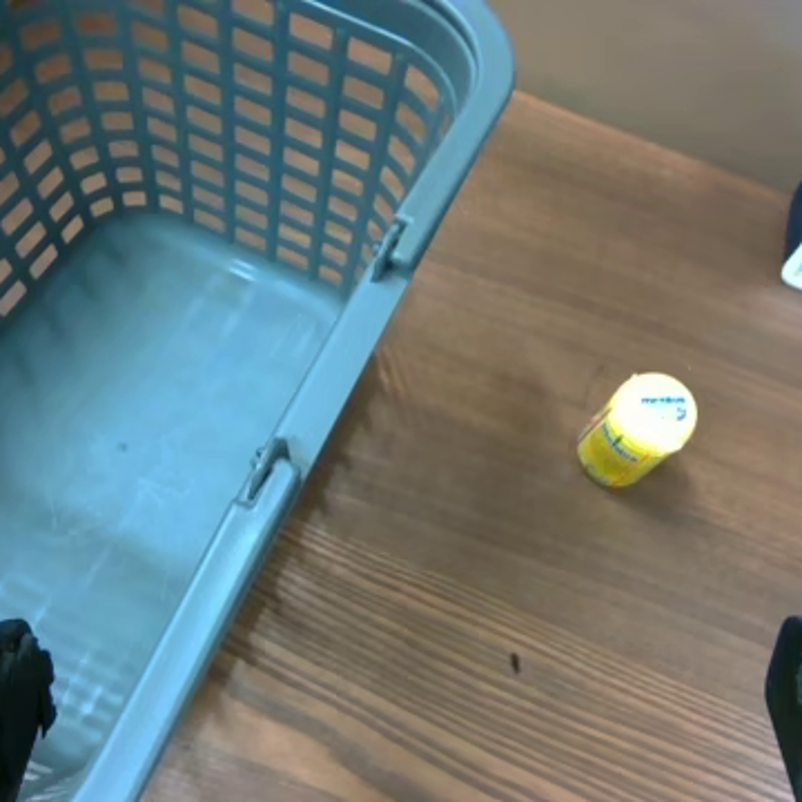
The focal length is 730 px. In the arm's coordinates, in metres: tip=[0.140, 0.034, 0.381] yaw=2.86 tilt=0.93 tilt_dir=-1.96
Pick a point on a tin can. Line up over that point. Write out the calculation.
Tin can: pixel (638, 433)
Going straight down, the gripper lands at: (311, 743)
Gap right in the image ≈ 0.201 m
Gap up in the image ≈ 0.189 m
Image right, in the arm's axes = (cos(yaw), sin(yaw)) = (cos(2.86), sin(2.86)) = (-0.961, 0.278)
Image up, in the arm's axes = (-sin(yaw), cos(yaw)) = (-0.278, -0.961)
Move = gap right · image right + gap up · image up = 0.201 · (-0.961, 0.278) + 0.189 · (-0.278, -0.961) = (-0.246, -0.126) m
Target = tip + move = (0.140, 0.034) + (-0.246, -0.126) = (-0.106, -0.092) m
Distance to move = √((-0.246)² + (-0.126)²) = 0.276 m
Lined up before moving (within 0.02 m)? 0.276 ≥ 0.02, so no
